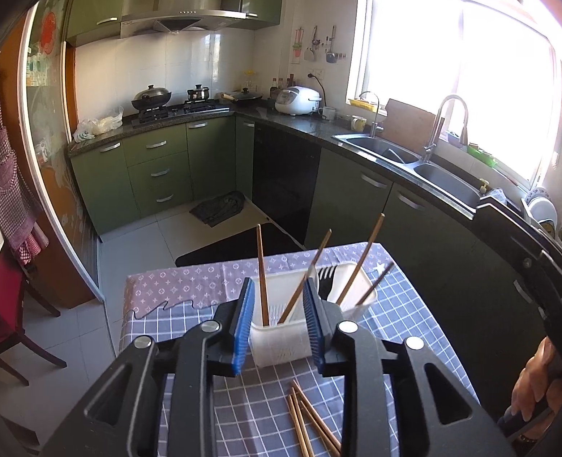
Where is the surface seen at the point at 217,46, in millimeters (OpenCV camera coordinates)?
(-576, -1685, 1486)

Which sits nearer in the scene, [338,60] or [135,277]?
[135,277]

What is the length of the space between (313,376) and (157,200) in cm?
165.7

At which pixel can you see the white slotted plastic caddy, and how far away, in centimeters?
(280, 345), 22.8 centimeters

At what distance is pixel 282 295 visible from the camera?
0.254 m

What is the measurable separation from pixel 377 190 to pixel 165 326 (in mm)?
866

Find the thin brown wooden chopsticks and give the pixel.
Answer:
(316, 421)

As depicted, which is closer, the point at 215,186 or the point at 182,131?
the point at 182,131

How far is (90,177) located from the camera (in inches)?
41.38

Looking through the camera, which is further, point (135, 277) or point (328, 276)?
point (135, 277)

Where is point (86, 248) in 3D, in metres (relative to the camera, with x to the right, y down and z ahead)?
(-1.236, 0.124, 1.011)

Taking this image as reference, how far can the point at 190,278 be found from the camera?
40.8 cm

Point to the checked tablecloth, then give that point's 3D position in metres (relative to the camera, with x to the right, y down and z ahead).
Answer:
[406,319], at (0.250, 0.180, 0.364)

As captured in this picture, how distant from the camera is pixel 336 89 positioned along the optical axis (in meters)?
1.376

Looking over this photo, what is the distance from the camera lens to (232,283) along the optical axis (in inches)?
16.13

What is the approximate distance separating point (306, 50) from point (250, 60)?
2.249 feet

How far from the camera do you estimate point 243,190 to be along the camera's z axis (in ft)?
6.109

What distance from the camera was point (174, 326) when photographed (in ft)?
1.058

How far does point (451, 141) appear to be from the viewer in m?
0.901

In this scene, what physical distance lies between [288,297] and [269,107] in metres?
1.741
